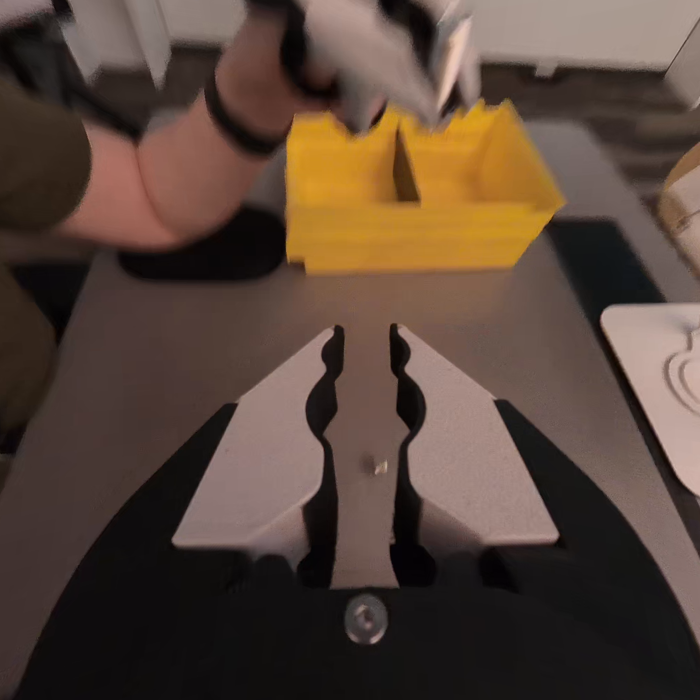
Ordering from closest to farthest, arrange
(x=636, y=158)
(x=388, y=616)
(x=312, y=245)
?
(x=388, y=616) → (x=312, y=245) → (x=636, y=158)

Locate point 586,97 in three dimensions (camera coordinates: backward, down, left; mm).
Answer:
(-2357, -1636, -1543)

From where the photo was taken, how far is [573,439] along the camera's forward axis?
0.35 m

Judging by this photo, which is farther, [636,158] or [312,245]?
[636,158]

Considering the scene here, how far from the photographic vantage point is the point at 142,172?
0.36 metres

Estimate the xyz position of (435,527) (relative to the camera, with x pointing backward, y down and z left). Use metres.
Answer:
(-0.067, 0.033, -0.016)

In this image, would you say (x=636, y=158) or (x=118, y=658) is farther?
(x=636, y=158)

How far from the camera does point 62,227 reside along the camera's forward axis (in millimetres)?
352

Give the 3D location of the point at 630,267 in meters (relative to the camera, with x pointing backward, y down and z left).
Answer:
(-0.477, -0.110, -0.378)

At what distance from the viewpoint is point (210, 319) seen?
0.41 meters

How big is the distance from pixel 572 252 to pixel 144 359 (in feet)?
1.77

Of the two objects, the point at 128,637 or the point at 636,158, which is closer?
the point at 128,637

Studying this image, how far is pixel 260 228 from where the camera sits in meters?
0.47

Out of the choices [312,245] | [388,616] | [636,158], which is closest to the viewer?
[388,616]

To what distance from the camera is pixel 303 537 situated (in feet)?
0.23

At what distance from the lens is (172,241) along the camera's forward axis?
16.46 inches

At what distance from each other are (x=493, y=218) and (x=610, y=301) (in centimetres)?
20.0

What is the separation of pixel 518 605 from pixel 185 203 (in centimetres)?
40.4

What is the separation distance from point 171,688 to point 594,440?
40.5cm

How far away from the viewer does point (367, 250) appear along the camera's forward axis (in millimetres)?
421

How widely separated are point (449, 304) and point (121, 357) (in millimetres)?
355

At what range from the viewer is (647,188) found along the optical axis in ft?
6.03

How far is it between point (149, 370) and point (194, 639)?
374 mm
